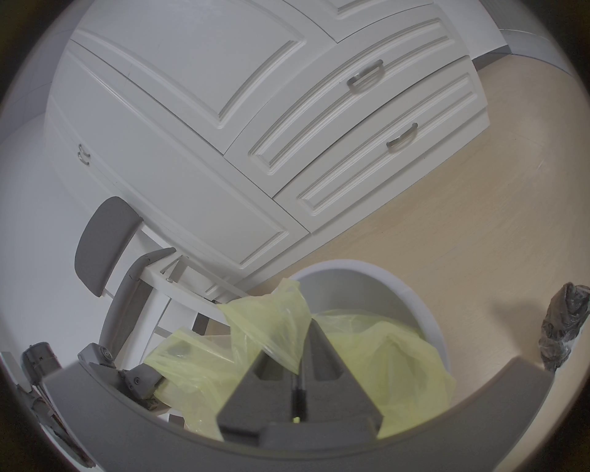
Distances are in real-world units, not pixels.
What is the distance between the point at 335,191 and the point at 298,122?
0.703 ft

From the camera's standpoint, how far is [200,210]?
491 mm

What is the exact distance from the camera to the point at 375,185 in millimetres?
431

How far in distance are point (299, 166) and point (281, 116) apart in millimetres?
134

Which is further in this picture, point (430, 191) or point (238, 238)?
point (238, 238)

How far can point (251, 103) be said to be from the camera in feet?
0.99

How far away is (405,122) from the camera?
0.31 meters

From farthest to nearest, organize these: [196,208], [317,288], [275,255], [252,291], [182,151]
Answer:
[252,291]
[275,255]
[196,208]
[182,151]
[317,288]

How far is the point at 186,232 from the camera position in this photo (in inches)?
21.63

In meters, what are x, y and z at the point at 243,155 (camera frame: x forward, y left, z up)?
(0.380, 0.137, 0.213)

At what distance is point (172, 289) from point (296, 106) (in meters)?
0.47

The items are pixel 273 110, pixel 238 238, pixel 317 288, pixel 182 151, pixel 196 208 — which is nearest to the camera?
pixel 317 288

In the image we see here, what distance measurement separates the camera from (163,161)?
37.3cm

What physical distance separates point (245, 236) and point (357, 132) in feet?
1.57

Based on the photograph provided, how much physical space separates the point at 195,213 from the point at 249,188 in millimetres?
227

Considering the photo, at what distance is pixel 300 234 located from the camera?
1.814 ft

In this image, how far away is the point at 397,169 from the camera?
39.4 cm

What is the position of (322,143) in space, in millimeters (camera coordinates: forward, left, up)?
(363, -69, 231)

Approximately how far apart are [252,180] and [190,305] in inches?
13.62

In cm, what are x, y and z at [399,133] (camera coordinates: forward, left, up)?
(33.1, -27.5, 27.1)

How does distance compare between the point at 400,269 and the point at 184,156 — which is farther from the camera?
the point at 184,156

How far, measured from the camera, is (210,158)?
0.38 meters

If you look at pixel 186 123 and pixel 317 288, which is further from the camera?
pixel 186 123
